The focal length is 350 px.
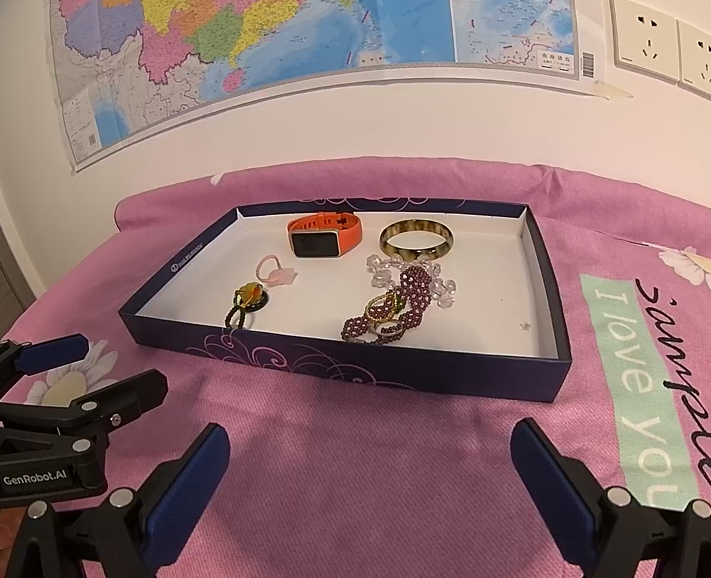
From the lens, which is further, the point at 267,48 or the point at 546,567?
the point at 267,48

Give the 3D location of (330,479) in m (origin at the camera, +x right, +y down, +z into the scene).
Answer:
(-0.012, 0.084, 0.136)

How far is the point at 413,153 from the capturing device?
0.379 metres

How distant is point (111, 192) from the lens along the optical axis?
0.567 metres

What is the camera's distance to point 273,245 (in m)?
0.329

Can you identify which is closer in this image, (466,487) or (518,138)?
(466,487)

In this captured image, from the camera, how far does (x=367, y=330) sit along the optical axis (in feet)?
0.691

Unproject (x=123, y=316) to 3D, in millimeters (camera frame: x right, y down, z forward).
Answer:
(-176, 15, 219)

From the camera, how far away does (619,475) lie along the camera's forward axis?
4.17 inches

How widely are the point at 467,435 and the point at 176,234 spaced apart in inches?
17.37

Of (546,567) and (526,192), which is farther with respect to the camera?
(526,192)

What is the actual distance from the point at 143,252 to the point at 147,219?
0.563ft

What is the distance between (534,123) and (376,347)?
1.049 feet

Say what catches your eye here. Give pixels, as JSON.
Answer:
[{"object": "clear beaded bracelet", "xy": [439, 283]}, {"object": "purple beaded bracelet", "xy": [394, 305]}, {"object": "map", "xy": [310, 12]}, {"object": "small pink ring", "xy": [276, 272]}]

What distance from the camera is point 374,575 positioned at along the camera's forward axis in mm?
97

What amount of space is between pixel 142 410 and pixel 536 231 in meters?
0.279

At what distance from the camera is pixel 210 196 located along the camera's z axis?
46.8cm

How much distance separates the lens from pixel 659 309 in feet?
0.602
